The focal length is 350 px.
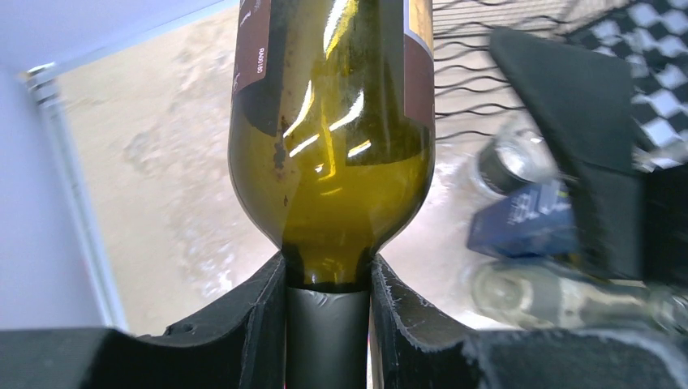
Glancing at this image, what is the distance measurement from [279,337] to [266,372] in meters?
0.02

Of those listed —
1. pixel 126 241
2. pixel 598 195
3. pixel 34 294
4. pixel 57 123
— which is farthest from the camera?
pixel 57 123

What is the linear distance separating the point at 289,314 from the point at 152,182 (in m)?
0.53

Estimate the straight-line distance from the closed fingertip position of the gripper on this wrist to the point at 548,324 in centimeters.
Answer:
31.5

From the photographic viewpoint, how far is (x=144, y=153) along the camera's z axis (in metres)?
0.56

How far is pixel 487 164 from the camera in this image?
472 millimetres

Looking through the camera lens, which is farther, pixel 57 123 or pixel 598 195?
pixel 57 123

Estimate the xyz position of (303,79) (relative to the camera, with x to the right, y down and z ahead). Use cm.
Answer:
(-1.3, -3.3, 9.9)

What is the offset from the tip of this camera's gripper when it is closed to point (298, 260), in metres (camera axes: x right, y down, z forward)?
(-0.009, -0.004, -0.034)

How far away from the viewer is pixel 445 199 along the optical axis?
1.755ft

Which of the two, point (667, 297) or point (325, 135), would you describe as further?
point (667, 297)

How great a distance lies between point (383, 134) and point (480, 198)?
47.2 cm

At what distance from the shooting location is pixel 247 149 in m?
0.11

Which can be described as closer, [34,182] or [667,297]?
[667,297]

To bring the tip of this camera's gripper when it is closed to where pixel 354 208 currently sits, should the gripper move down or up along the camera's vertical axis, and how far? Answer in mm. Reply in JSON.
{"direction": "up", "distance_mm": 21}

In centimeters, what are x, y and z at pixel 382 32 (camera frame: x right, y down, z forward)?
(1.0, -4.9, 10.2)

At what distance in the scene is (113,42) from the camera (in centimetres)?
60.8

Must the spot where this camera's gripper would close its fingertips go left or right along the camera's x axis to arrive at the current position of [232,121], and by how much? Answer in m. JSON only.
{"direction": "left", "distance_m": 0.031}

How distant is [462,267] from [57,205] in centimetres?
64.4

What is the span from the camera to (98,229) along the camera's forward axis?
538 millimetres

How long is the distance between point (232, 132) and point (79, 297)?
0.57 metres

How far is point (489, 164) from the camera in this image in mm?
465

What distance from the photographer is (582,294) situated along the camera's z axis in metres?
0.32

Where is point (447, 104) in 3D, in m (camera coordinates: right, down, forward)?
(0.160, -0.153, 0.568)

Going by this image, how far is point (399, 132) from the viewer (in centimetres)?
10.5

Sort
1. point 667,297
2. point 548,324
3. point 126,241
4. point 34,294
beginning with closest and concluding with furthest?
point 667,297 < point 548,324 < point 34,294 < point 126,241

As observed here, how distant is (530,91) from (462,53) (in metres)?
0.50
